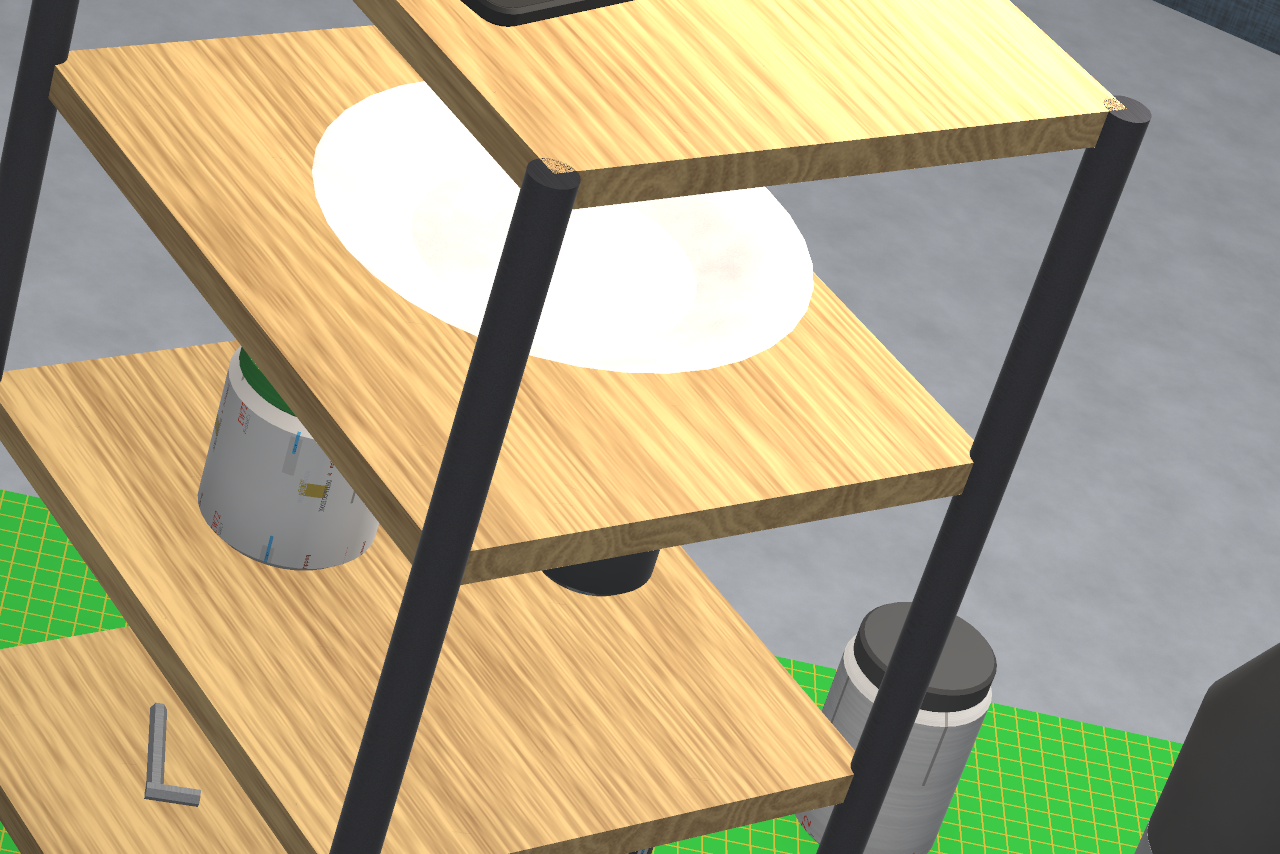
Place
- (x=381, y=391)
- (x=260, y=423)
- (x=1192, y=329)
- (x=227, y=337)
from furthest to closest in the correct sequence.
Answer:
(x=1192, y=329) → (x=227, y=337) → (x=260, y=423) → (x=381, y=391)

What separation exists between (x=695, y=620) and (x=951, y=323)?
193.3 cm

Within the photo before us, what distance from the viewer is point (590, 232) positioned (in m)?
1.707

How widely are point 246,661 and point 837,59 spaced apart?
1.281 feet

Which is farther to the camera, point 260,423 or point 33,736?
point 33,736

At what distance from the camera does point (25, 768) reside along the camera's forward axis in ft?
6.143

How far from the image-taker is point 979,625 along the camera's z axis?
10.910ft

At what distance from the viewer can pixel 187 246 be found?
5.358 ft

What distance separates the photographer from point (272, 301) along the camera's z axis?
1607mm

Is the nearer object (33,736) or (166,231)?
(166,231)

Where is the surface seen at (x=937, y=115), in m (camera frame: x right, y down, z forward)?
(0.115, -0.121, 1.508)

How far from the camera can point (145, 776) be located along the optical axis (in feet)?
6.201

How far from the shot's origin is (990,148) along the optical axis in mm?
1523

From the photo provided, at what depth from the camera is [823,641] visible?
10.660 feet

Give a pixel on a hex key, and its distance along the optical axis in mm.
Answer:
(158, 764), 1888 mm

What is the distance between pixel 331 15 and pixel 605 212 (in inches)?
86.48

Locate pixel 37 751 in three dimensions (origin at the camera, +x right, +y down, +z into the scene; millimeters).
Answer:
(-291, 157, 1884)

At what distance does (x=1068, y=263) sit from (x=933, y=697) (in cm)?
40.7
